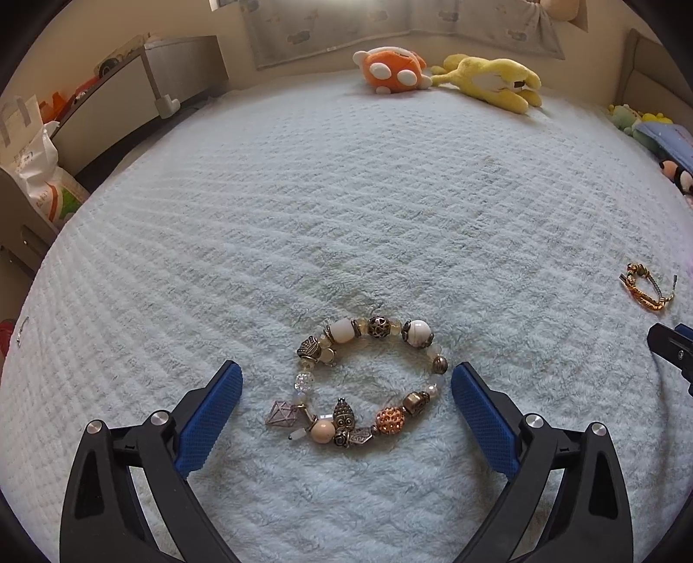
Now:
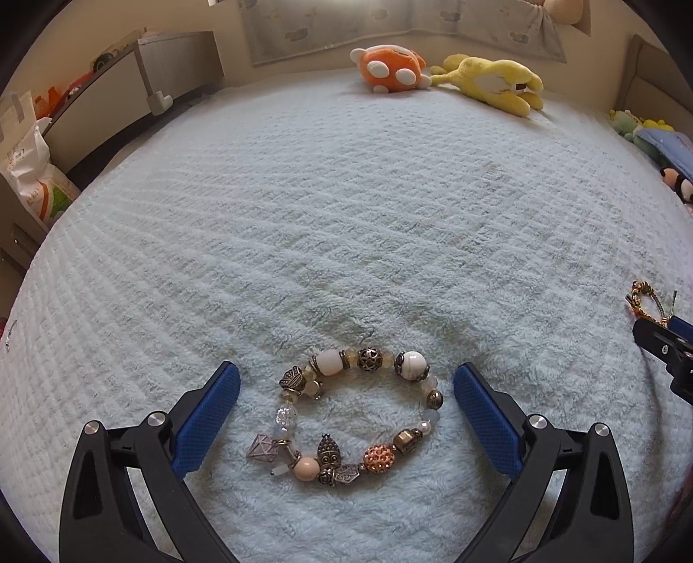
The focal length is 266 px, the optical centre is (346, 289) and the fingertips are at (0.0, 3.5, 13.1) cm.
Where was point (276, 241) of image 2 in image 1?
[293, 229]
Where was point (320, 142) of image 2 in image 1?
[328, 141]
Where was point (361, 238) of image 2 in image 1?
[370, 225]
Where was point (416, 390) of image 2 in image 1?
[421, 357]
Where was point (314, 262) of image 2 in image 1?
[328, 246]
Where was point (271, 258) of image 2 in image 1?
[289, 243]
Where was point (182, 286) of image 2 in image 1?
[203, 271]
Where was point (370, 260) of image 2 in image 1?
[379, 243]
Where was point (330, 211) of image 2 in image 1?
[341, 202]
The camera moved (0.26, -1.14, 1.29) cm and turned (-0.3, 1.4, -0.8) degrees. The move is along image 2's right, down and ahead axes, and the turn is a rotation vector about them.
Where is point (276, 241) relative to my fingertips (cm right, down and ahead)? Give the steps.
Same point in image 1: (293, 229)
Lens distortion: small
Corrected for the turn = (293, 229) rotated by (0.3, -1.4, 0.8) degrees = (287, 226)
Disparity in y = 226 - 241 = -15 px
Pixels from centre = 226 - 289 = -63 px
Depth = (focal length × move down - pixels from centre × move ahead) / disparity = (266 × (-1.14) - (-63) × 1.29) / (-15) = (-303.24 - (-81.27)) / (-15) = -221.97 / (-15) = 14.8 cm
Right of the camera ≈ -4.0 cm
Down from the camera ≈ -2.8 cm
From the fingertips = (right, down, depth) - fingertips = (-4.0, -2.8, 14.8) - (0.0, 3.5, 13.1) = (-4.0, -6.3, 1.7) cm
Would closing now pinch that exact spot? no
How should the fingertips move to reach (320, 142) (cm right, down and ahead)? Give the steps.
Same point in image 1: (328, 141)
Lens distortion: too large to triangulate
Estimated depth ≈ 23.2 cm
Right of the camera ≈ -2.6 cm
Down from the camera ≈ -14.5 cm
From the fingertips = (right, down, depth) - fingertips = (-2.6, -14.5, 23.2) - (0.0, 3.5, 13.1) = (-2.6, -18.0, 10.1) cm
Would closing now pinch that exact spot? no
